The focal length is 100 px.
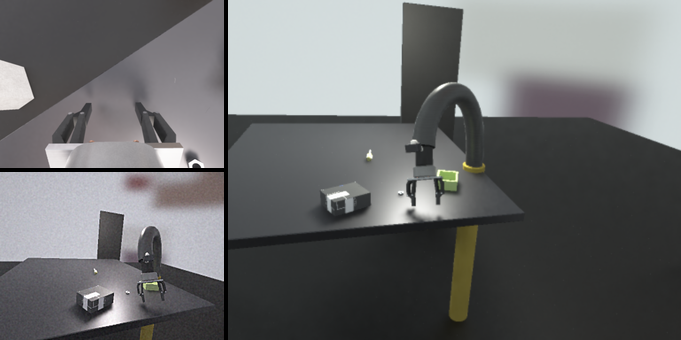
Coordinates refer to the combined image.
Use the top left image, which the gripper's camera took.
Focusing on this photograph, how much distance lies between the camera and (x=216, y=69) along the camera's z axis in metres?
0.153

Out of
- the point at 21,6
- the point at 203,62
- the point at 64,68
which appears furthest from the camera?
the point at 21,6

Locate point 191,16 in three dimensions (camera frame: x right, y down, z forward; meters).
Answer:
(0.132, -0.111, 0.174)

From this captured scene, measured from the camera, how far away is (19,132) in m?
0.225

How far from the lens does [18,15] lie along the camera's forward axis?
153.1 cm

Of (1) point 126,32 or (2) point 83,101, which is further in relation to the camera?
(1) point 126,32

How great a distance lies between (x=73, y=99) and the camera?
0.205 metres

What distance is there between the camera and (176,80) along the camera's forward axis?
16.4 cm

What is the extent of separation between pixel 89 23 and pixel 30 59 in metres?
0.874

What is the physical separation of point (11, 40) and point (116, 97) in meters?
2.028

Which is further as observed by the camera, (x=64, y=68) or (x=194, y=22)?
(x=64, y=68)

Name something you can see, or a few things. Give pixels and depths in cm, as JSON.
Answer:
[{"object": "nut", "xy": [193, 160], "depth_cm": 13.6}]

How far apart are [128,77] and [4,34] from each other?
2.237 m

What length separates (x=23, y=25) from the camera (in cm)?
146.6

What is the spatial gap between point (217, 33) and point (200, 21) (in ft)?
0.101

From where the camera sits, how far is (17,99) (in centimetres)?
107.7

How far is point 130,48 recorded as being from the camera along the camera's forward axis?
1.014 meters

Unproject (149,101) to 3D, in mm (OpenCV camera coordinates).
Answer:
(61, 29, 169)
